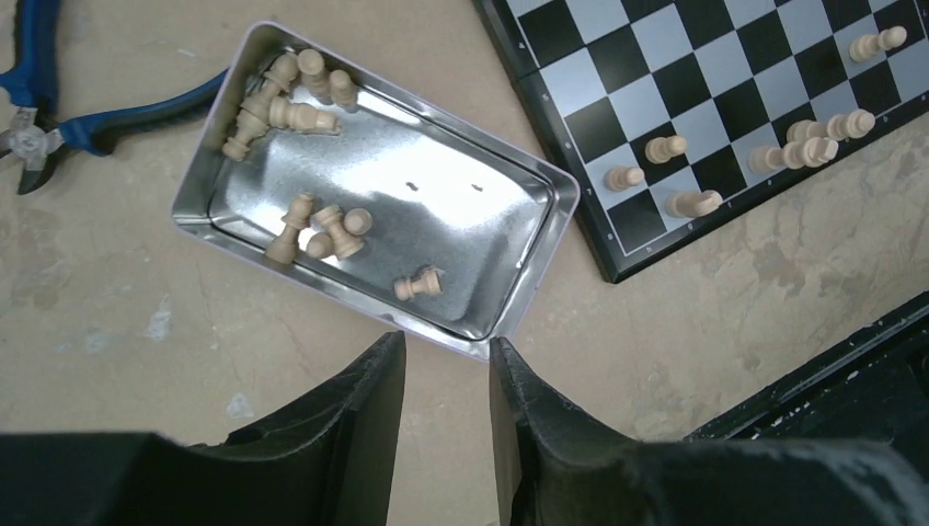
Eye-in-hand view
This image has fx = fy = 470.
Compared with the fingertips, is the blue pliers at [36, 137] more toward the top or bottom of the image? top
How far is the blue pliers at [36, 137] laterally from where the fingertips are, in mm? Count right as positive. -226
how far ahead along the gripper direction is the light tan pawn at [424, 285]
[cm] 10.4
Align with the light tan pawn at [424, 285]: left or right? left
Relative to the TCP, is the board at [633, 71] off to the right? yep
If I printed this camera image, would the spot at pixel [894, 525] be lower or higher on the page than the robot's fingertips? lower
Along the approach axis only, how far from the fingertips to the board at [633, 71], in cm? 20.5
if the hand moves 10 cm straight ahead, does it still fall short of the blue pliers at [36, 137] yep
